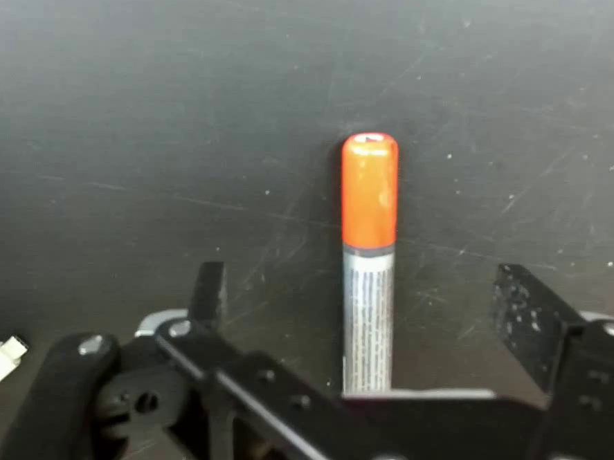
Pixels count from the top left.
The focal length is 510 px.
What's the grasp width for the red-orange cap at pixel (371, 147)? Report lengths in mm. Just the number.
18
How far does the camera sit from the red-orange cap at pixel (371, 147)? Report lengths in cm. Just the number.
15.9
